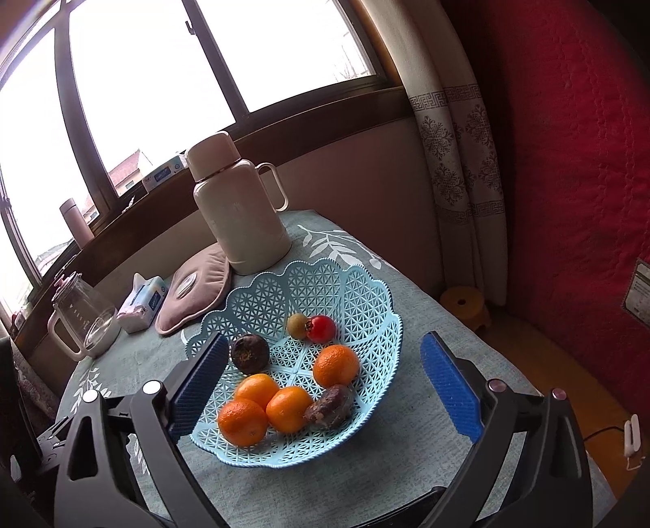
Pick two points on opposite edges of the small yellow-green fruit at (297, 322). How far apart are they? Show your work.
True size ≈ 2.8 cm
Edges: (295, 339), (299, 312)
Size in the image = sqrt((299 - 295)^2 + (339 - 312)^2) = 27 px
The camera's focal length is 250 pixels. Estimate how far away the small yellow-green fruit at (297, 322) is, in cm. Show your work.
Depth = focal length * true size / size in the image = 250 * 2.8 / 27 = 25.9 cm
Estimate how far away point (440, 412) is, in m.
0.143
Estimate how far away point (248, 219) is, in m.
0.393
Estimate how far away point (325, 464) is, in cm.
14.2
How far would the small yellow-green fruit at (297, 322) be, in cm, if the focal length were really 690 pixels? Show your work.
Depth = focal length * true size / size in the image = 690 * 2.8 / 27 = 71.6 cm
